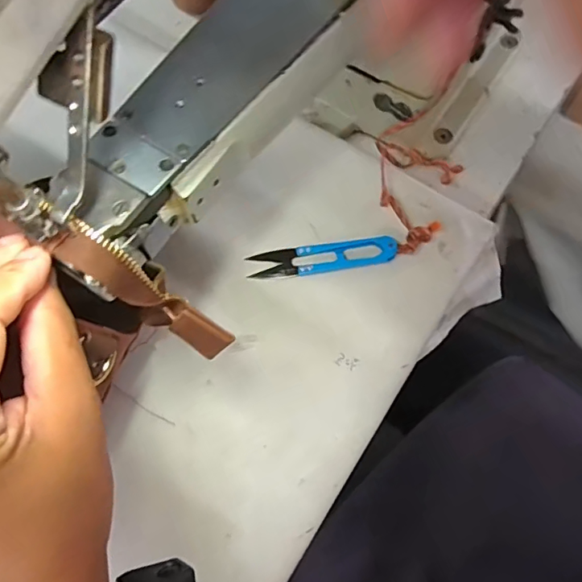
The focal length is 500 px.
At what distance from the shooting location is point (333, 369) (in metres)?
0.325

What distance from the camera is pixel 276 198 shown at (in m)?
0.374

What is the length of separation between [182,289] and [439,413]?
257 millimetres

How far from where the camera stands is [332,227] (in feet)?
1.185

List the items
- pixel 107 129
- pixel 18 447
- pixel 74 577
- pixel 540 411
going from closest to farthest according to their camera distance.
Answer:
pixel 18 447 → pixel 74 577 → pixel 107 129 → pixel 540 411

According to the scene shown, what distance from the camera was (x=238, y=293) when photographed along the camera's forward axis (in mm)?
347

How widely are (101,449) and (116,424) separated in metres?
0.130

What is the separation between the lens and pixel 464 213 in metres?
0.357

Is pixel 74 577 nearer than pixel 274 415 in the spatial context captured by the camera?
Yes

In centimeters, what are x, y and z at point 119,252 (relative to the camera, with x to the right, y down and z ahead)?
(-7.2, -1.6, 21.5)

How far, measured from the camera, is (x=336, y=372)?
325 millimetres

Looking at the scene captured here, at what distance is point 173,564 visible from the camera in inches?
9.70

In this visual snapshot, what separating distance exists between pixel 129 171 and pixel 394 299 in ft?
0.617

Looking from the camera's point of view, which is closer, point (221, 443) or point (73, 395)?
point (73, 395)

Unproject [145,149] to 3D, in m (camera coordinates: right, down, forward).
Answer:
(-0.065, -0.063, 0.229)

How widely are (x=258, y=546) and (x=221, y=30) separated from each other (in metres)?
0.283

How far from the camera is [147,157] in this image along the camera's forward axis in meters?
0.228

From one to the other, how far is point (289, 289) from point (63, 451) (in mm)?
193

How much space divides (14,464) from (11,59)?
0.389 feet

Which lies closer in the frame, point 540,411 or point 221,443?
point 221,443

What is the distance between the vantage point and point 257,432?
0.315 m

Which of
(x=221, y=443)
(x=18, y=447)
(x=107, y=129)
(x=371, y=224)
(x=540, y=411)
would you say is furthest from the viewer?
(x=540, y=411)

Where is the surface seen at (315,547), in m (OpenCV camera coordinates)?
(0.020, 0.209, 0.403)
